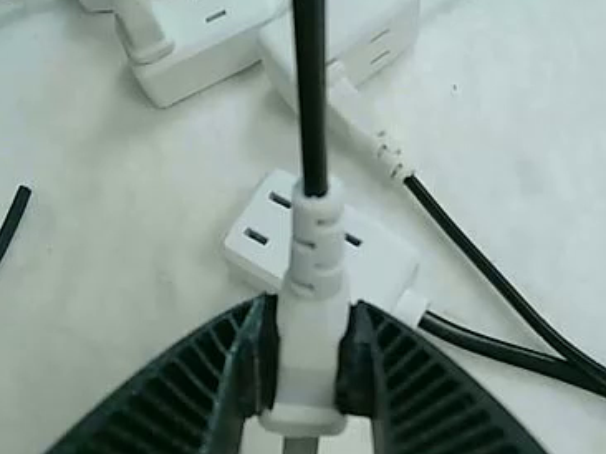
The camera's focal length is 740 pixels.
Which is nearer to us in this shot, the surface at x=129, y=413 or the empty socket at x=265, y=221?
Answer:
surface at x=129, y=413
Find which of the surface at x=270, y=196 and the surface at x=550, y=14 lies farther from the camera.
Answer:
surface at x=550, y=14
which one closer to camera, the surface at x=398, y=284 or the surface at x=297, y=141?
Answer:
surface at x=398, y=284
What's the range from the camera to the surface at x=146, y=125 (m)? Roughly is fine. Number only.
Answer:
0.25
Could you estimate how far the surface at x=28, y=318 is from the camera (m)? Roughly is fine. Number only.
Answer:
0.23
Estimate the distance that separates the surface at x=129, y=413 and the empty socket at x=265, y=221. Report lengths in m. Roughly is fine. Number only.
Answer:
0.10
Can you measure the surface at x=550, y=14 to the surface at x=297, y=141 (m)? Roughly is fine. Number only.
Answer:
0.09
